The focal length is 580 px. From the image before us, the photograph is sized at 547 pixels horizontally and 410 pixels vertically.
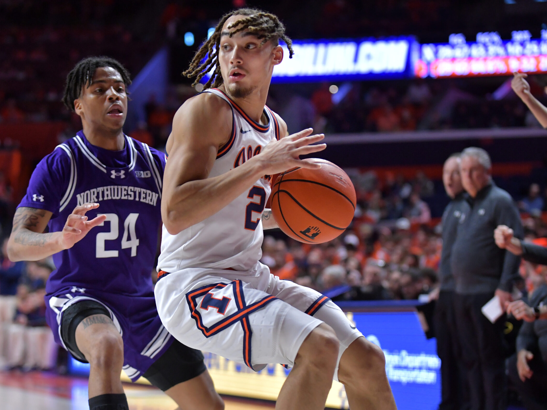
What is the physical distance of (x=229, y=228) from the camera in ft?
8.18

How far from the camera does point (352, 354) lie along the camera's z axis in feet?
7.85

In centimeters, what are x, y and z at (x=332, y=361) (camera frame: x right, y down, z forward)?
(22, 58, 213)

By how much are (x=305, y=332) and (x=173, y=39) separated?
1742 cm

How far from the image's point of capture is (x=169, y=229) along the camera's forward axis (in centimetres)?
230

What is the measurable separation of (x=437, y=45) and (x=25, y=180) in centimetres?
1199

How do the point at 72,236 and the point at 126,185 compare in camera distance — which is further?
the point at 126,185

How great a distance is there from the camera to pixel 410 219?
12.3 meters

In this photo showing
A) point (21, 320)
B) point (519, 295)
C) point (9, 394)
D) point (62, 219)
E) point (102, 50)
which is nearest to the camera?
point (62, 219)

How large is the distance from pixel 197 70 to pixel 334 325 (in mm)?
1433

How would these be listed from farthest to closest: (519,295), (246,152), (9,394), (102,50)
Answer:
(102,50)
(9,394)
(519,295)
(246,152)

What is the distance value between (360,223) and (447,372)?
7602 millimetres

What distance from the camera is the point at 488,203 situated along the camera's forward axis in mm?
4825

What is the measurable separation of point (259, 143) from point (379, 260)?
19.6 feet

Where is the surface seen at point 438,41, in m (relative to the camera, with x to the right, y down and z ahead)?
(4.40, -4.36, 15.52)

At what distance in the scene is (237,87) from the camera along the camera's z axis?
256cm

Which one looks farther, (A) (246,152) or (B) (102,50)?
(B) (102,50)

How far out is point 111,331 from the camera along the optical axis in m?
2.67

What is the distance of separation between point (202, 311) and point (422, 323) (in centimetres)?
335

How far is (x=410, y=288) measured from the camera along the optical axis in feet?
21.3

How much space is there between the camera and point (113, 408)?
2496 mm

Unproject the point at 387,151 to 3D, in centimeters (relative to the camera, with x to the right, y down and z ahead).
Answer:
(317, -148, 1620)

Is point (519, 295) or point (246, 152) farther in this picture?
point (519, 295)
